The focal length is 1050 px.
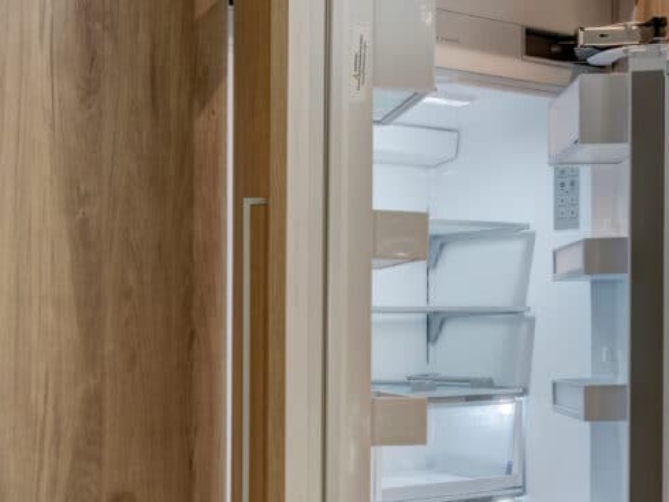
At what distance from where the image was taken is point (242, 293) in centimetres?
150

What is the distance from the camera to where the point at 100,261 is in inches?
65.6

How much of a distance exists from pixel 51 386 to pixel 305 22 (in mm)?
678

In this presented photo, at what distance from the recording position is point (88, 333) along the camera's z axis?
1.65 meters

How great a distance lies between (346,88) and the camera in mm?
1704

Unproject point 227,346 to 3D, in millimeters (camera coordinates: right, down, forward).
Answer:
(-175, 158, 1747)

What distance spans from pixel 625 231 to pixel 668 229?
13cm

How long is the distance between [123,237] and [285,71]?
1.48 feet

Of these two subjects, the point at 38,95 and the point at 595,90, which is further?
the point at 595,90

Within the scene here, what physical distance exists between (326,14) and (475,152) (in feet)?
1.74

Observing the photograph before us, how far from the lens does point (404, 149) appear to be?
2036 millimetres

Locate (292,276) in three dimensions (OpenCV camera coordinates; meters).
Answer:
(-0.06, 0.04, 1.59)

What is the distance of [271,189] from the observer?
1.39 meters

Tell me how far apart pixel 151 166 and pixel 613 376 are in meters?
1.00

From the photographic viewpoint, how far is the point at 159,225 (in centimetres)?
172

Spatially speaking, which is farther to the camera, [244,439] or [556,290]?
[556,290]

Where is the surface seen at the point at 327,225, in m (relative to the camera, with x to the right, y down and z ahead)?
(-0.01, -0.04, 1.67)

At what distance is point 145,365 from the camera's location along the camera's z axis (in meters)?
1.69

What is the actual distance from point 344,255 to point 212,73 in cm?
37

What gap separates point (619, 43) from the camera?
203 cm

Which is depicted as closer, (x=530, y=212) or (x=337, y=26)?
(x=337, y=26)
